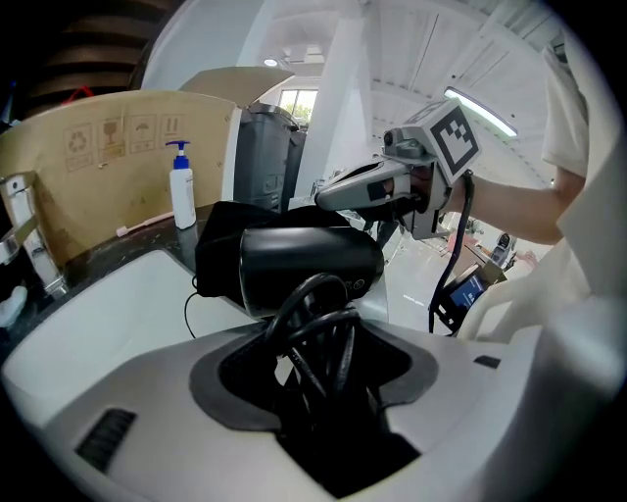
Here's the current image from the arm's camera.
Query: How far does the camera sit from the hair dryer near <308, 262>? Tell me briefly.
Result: About 11.4 cm.
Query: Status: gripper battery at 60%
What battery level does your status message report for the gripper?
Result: 60%
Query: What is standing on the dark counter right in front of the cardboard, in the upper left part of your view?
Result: A white pump bottle
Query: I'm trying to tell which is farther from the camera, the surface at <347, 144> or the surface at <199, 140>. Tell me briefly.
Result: The farther one is the surface at <347, 144>.
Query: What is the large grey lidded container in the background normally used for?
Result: Holding rubbish
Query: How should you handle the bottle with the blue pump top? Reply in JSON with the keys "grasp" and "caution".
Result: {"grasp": "around the middle of the body, keeping it upright", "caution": "avoid pressing the pump or squeezing too hard"}
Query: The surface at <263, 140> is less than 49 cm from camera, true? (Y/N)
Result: N
